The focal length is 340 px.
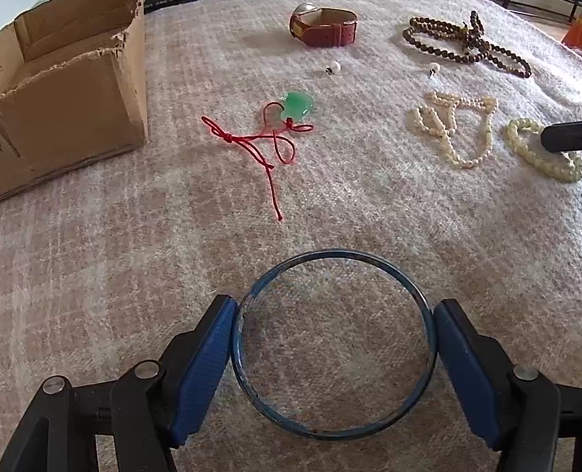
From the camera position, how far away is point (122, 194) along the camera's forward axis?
0.524 ft

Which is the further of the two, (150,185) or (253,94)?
(253,94)

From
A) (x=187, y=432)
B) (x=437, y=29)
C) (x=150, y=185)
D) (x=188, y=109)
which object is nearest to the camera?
(x=187, y=432)

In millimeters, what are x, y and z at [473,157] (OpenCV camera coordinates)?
(104, -45, 175)

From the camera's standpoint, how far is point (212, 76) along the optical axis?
219 mm

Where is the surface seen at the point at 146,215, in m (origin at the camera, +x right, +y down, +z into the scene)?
(-0.068, -0.009, 0.152)

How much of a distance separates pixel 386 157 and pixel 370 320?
9.0 centimetres

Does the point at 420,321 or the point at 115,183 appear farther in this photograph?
the point at 115,183

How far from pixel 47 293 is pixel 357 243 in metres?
0.144

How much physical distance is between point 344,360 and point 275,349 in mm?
25

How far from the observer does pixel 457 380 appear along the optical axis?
8.5 cm

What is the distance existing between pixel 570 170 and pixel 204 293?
0.228 m

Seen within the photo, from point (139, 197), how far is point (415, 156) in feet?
0.476

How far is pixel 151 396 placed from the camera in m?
0.070

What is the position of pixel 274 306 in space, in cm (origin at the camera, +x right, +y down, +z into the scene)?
(-0.6, 2.7, 12.7)

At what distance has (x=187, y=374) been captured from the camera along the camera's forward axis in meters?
0.078

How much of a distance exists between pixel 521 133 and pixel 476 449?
204mm

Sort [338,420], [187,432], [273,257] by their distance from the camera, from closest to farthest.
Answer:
[187,432]
[338,420]
[273,257]

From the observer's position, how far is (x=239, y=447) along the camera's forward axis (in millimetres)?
97

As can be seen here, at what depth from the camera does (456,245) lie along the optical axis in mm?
141

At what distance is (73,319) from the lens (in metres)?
0.123

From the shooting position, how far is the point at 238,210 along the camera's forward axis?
0.502 ft

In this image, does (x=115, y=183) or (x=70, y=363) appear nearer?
(x=70, y=363)
